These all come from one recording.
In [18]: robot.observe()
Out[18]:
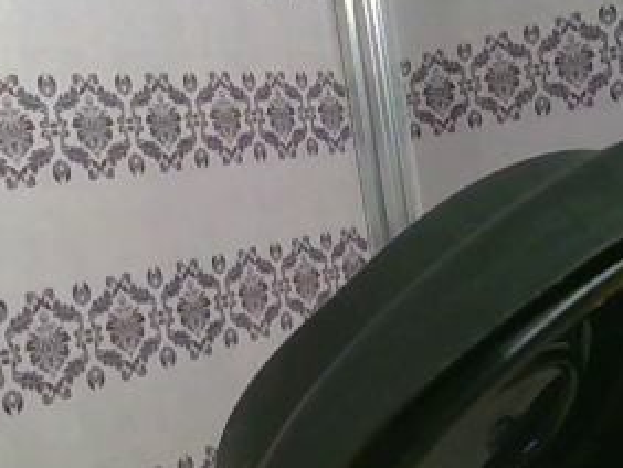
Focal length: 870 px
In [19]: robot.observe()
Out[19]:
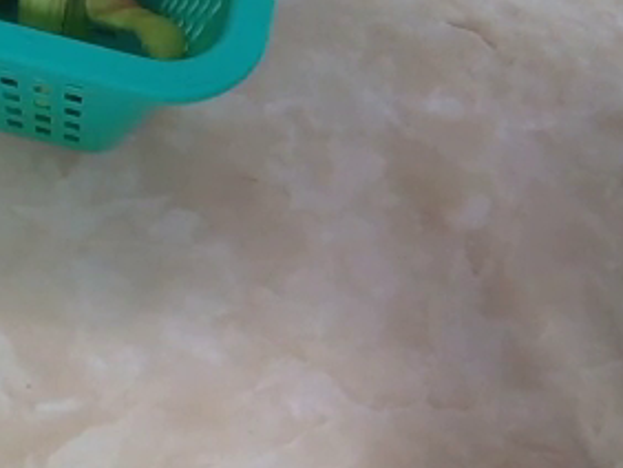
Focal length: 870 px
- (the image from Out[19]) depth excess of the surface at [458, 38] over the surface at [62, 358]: 12.7cm.
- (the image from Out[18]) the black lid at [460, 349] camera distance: 6.7cm.
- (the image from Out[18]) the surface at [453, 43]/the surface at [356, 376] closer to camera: The surface at [356, 376].
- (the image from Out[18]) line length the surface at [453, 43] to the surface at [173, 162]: 26.1cm.
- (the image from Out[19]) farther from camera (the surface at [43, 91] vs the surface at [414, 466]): The surface at [414, 466].
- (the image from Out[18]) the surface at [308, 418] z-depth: 7.2cm.
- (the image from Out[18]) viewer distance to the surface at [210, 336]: 63.1cm.
